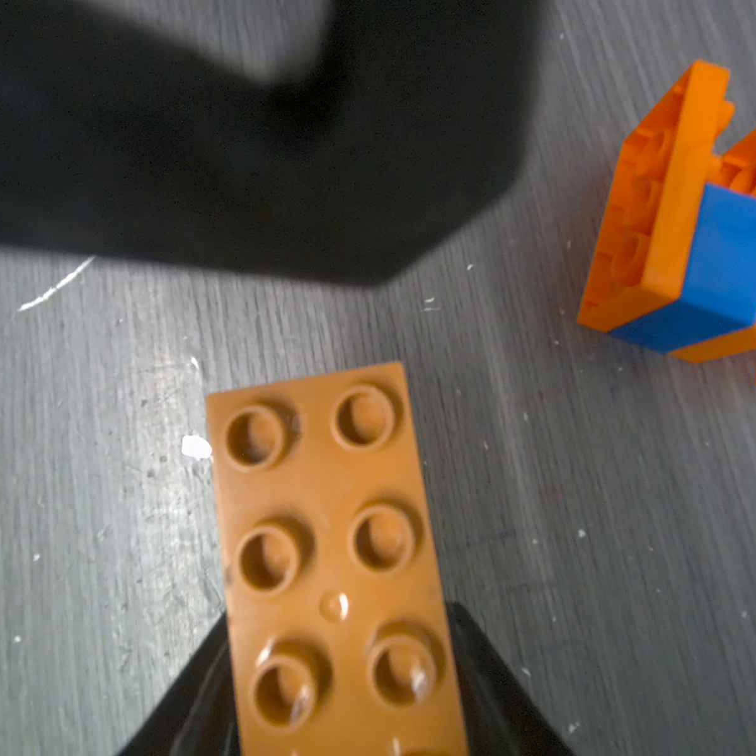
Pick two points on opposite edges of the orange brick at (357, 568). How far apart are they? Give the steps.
Real span ≈ 3.0 cm
Edges: (225, 587), (435, 558)
Apparent span = √((435 − 225)² + (587 − 558)²) = 212 px
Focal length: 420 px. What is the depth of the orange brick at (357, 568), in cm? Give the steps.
Depth = focal length × real span ÷ apparent span = 420 × 3.0 ÷ 212 = 5.9 cm
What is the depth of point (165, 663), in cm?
12.2
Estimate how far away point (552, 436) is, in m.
0.13
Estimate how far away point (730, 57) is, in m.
0.15
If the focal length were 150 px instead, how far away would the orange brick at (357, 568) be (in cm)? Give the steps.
Depth = focal length × real span ÷ apparent span = 150 × 3.0 ÷ 212 = 2.1 cm
